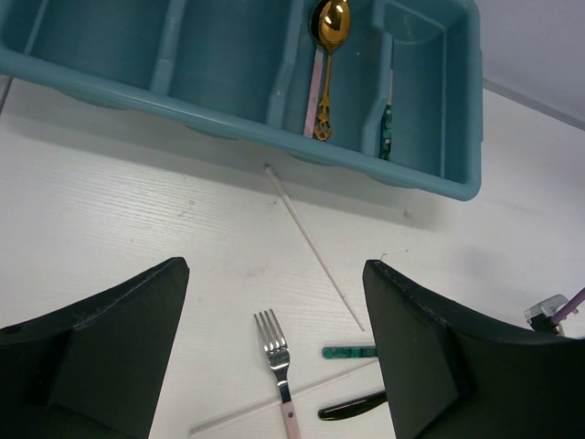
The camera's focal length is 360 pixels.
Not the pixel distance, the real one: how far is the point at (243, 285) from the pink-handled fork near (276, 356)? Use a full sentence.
The direct distance between the point at (243, 285) and the pink-handled fork near (276, 356) works out to 84 mm.

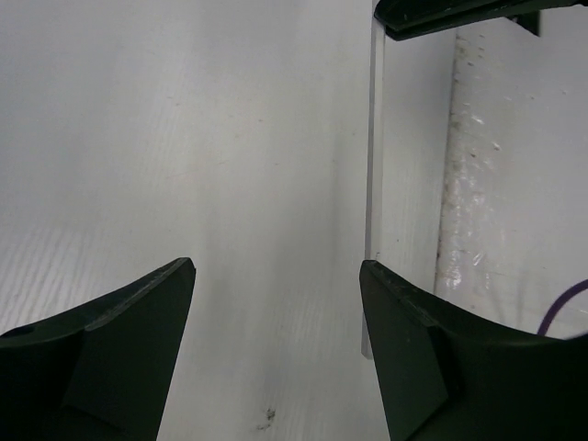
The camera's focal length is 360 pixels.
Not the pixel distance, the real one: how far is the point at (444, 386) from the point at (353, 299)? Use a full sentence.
The direct distance between the point at (444, 386) and the point at (353, 299) works out to 238 mm.

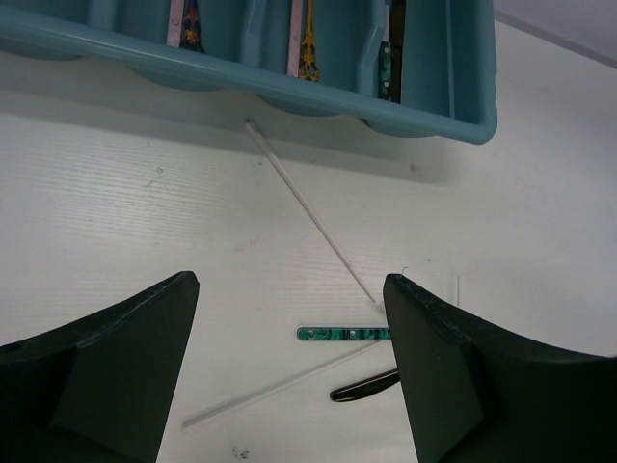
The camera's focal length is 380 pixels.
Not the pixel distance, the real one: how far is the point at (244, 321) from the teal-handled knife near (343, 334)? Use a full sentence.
The direct distance between the point at (244, 321) and the teal-handled knife near (343, 334) works out to 102 mm.

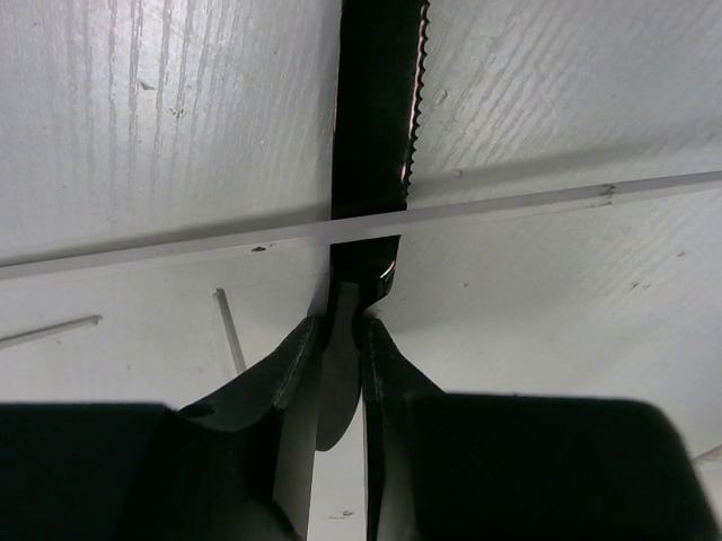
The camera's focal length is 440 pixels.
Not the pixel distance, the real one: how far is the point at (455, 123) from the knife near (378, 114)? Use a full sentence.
The direct distance between the point at (455, 123) and the knife near (378, 114) works out to 18 mm.

